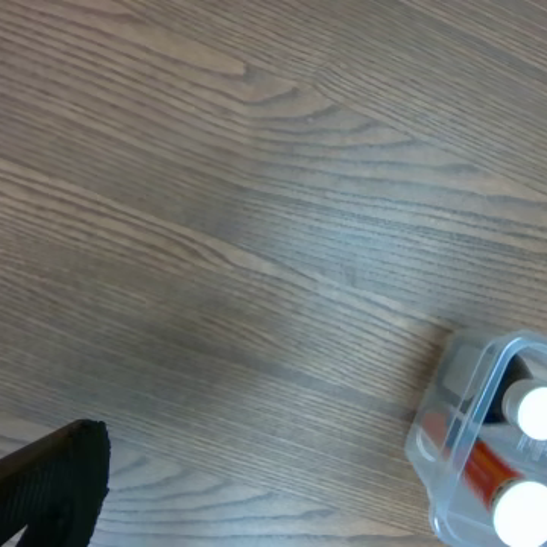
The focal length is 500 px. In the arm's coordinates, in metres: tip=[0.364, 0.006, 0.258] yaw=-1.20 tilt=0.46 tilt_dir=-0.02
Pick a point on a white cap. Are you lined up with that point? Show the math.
White cap: pixel (524, 506)
Going straight down, the gripper lands at: (271, 310)
Offset right in the picture ≈ 0.118 m
Offset up in the picture ≈ -0.085 m
Picture right, in the arm's axes = (cos(yaw), sin(yaw)) = (cos(-1.20), sin(-1.20)) = (0.362, -0.932)
Picture up, in the arm's axes = (-sin(yaw), cos(yaw)) = (0.932, 0.362)
Move = offset right × picture right + offset up × picture up = 0.118 × (0.362, -0.932) + (-0.085) × (0.932, 0.362) = (-0.037, -0.141) m
Target = tip + move = (0.364, 0.006) + (-0.037, -0.141) = (0.327, -0.135) m
Distance to move = √((-0.037)² + (-0.141)²) = 0.146 m
Lined up (within 0.02 m)? 0.146 ≥ 0.02, so no
